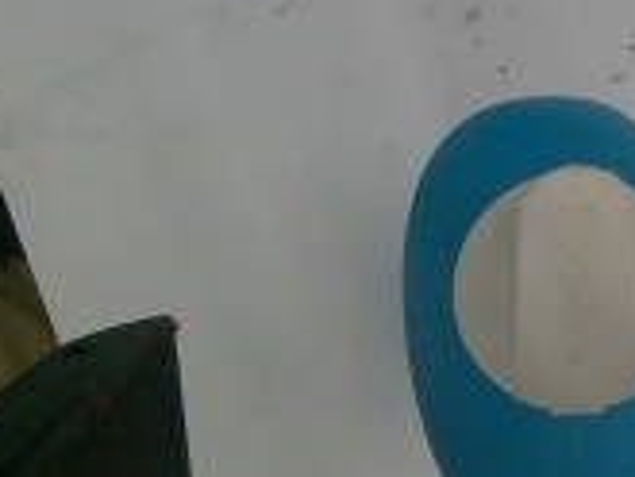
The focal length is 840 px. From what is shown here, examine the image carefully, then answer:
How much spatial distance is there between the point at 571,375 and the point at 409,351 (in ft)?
0.136

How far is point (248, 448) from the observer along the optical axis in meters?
0.310

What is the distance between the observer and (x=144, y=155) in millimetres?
327

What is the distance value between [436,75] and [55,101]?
141mm

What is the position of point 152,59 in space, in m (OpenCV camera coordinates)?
(-0.058, -0.065, 0.330)

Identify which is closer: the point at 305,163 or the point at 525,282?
the point at 525,282

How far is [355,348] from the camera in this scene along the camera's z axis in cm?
30.5

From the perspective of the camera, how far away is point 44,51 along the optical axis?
33.8cm

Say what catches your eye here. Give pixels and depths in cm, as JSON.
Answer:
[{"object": "bottle", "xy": [559, 467], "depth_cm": 12.8}]

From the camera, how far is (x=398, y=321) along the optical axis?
0.302 m

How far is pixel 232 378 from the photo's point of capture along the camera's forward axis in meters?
0.314

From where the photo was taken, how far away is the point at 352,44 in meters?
0.315

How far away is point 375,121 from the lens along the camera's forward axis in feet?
1.018

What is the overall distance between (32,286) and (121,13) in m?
0.197

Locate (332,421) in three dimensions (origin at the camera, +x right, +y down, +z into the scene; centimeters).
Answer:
(0.6, 6.6, 30.5)

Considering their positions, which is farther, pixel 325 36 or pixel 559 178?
pixel 325 36
